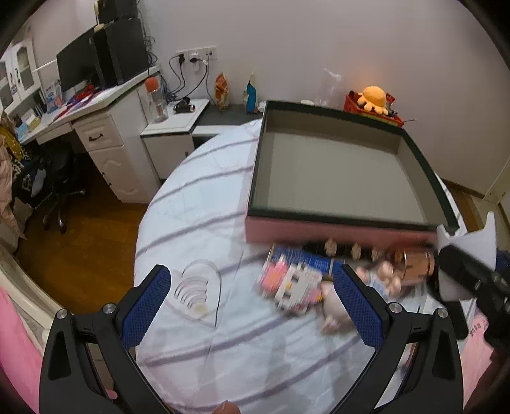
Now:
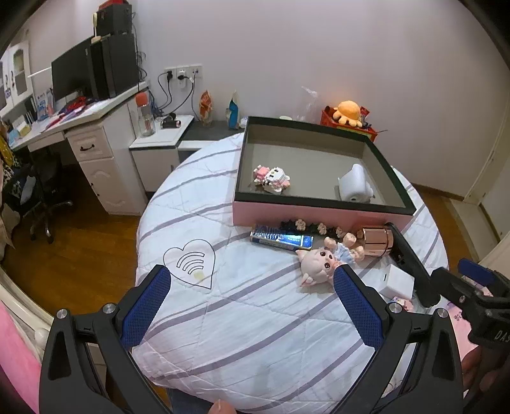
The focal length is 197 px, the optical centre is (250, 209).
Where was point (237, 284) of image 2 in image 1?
[248, 322]
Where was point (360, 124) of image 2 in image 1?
[386, 112]
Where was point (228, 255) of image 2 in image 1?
[238, 284]
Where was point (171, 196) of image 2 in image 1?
[172, 201]
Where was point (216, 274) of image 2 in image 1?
[222, 307]
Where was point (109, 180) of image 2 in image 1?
[121, 169]
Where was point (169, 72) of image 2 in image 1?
[181, 55]
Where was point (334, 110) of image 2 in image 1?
[358, 95]
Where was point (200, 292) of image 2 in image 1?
[203, 329]
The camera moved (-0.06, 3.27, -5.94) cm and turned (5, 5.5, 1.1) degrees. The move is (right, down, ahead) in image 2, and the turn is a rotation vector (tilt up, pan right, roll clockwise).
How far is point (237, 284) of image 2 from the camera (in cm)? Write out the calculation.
In image 1: (248, 322)
Lens distortion: too large to triangulate
Depth by eye ≈ 20.6 cm
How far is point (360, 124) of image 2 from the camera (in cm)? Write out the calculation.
In image 1: (386, 112)
Lens distortion: too large to triangulate
Depth by eye ≈ 94.6 cm
